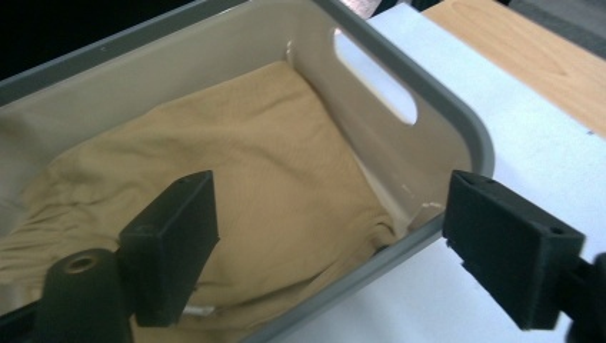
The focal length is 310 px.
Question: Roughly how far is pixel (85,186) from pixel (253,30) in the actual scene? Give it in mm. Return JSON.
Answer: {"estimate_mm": 149}

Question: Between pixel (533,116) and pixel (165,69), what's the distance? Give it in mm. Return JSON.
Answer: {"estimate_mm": 266}

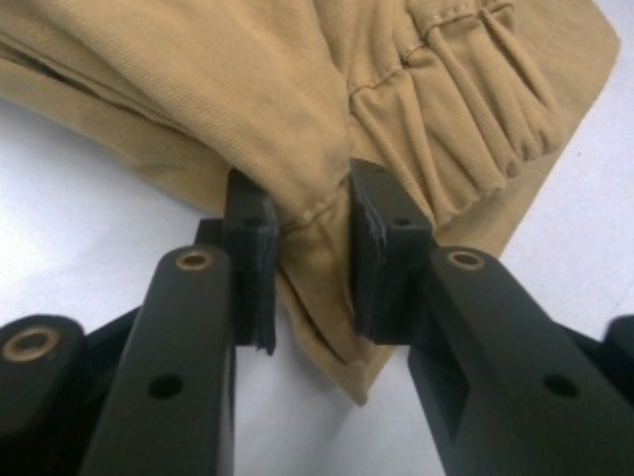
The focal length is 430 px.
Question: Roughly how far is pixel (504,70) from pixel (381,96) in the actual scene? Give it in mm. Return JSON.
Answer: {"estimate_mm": 27}

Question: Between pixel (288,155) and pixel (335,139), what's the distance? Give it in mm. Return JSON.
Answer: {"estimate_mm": 11}

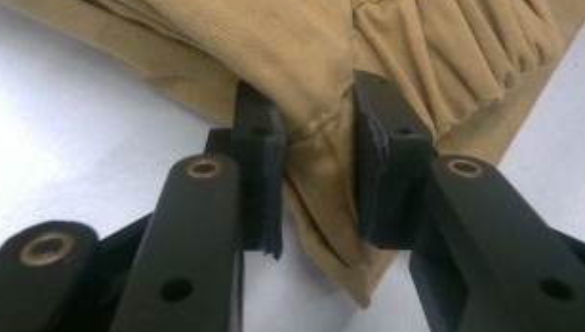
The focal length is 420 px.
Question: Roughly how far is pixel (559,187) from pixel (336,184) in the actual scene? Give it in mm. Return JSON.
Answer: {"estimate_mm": 78}

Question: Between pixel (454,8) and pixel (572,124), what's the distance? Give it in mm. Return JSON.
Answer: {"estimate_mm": 68}

